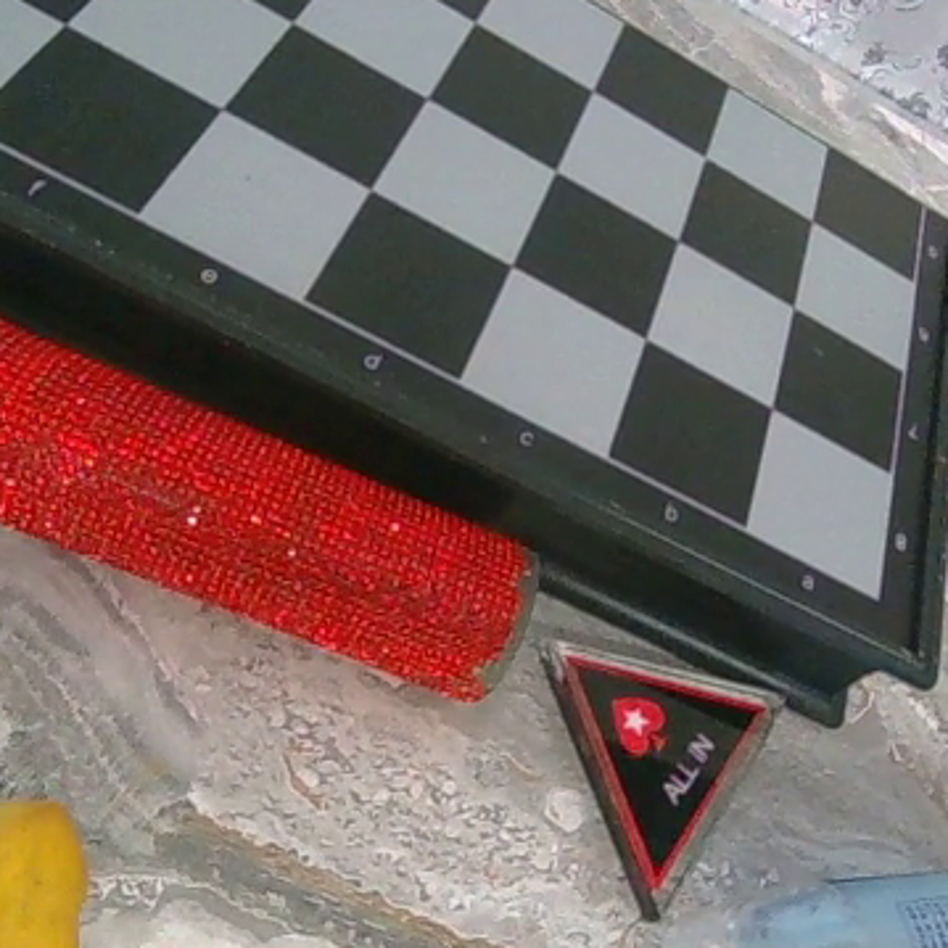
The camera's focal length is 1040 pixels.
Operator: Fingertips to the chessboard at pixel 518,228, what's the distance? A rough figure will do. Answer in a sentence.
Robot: That's about 205 mm.
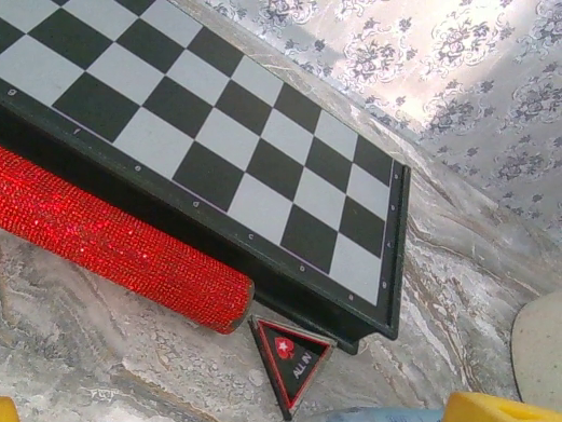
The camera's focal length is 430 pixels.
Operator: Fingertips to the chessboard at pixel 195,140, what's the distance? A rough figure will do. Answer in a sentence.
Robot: That's about 217 mm.
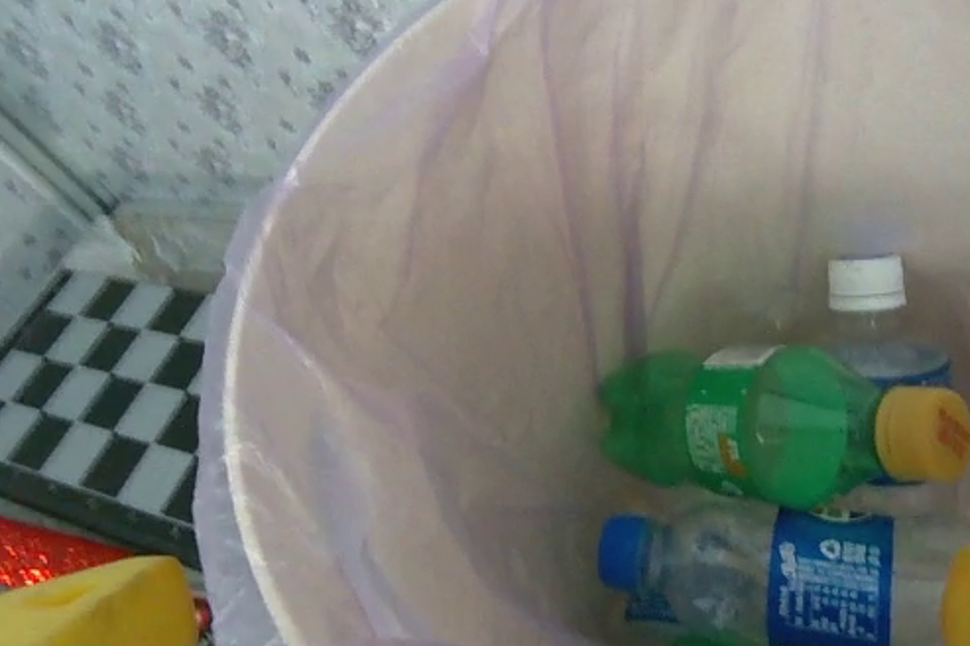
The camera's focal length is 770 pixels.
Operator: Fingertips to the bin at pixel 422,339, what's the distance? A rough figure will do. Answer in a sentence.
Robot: That's about 158 mm.
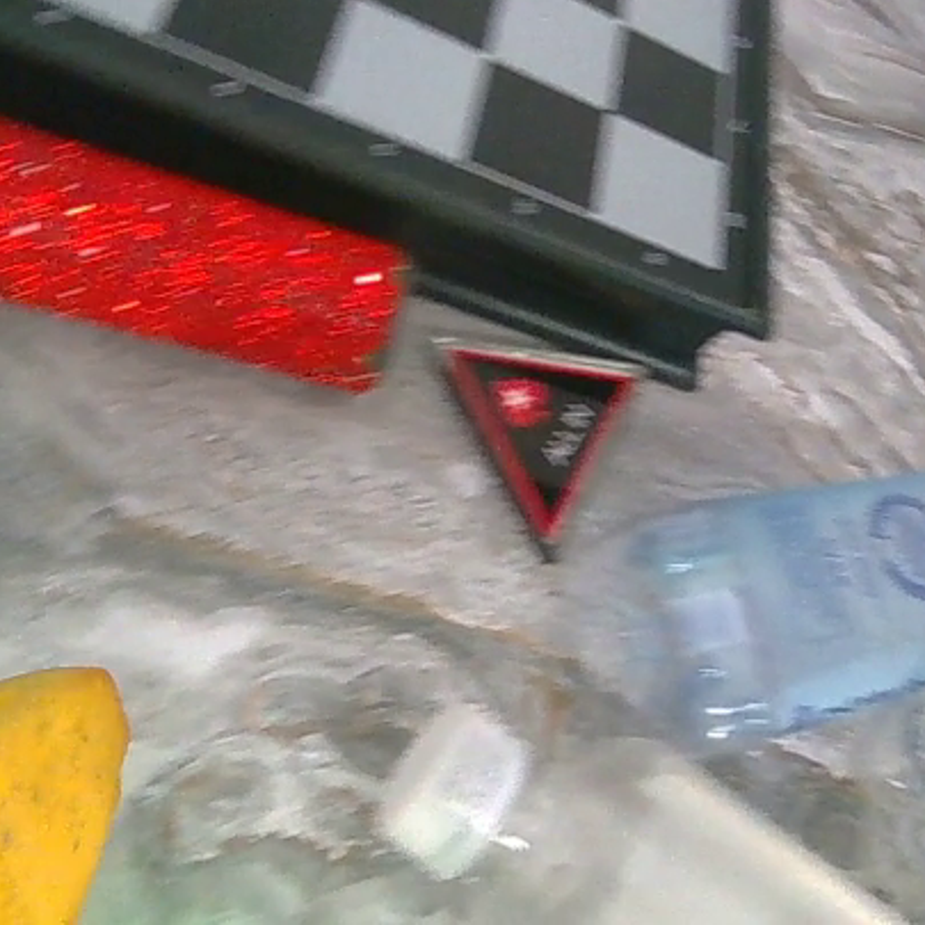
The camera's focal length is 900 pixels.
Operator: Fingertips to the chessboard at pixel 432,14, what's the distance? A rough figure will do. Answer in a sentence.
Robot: That's about 213 mm.
